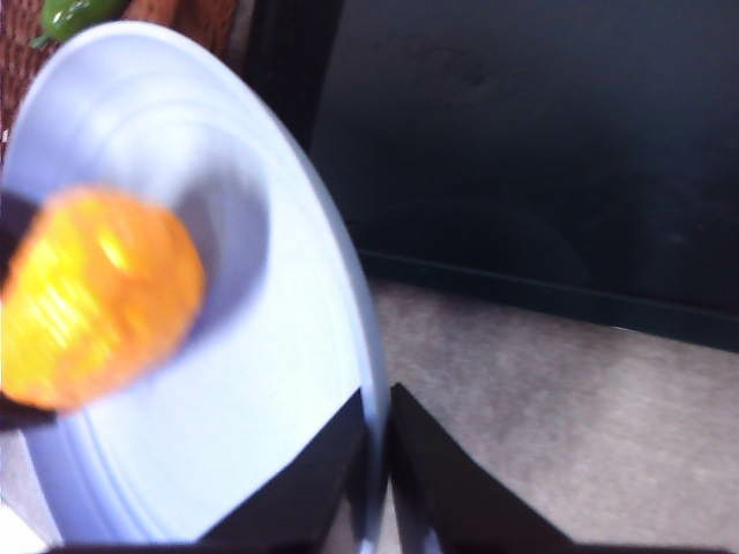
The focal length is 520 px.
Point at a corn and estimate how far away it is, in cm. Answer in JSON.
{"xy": [98, 300], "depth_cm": 14.6}
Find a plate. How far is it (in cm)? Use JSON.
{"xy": [266, 346], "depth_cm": 15.1}
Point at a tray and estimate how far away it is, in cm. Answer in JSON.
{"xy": [519, 149], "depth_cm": 19.3}
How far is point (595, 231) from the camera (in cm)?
17.6
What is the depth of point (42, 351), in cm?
15.1
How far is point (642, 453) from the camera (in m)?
0.165
